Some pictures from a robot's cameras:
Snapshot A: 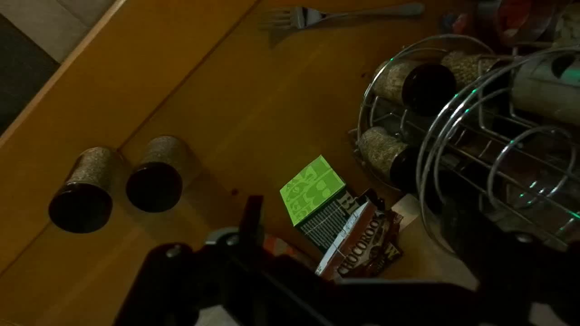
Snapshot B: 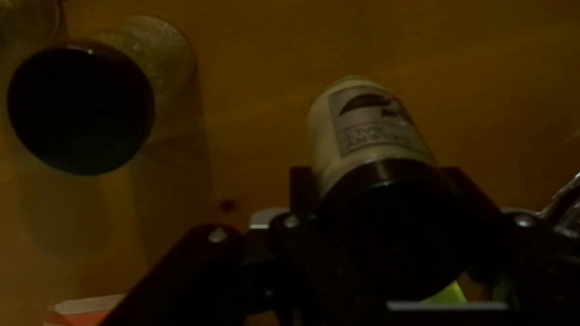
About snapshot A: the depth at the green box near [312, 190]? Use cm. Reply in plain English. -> The depth at the green box near [312, 190] is 36.3 cm.
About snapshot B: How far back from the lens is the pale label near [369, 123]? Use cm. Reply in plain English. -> The distance between the camera and the pale label near [369, 123] comes out to 16.4 cm.
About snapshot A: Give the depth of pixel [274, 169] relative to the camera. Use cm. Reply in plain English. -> In camera coordinates, pixel [274, 169] has a depth of 40.0 cm.
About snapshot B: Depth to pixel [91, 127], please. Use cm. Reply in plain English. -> The distance between the camera and pixel [91, 127] comes out to 15.4 cm.
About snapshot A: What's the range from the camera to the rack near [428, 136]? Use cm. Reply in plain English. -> The depth of the rack near [428, 136] is 25.4 cm.
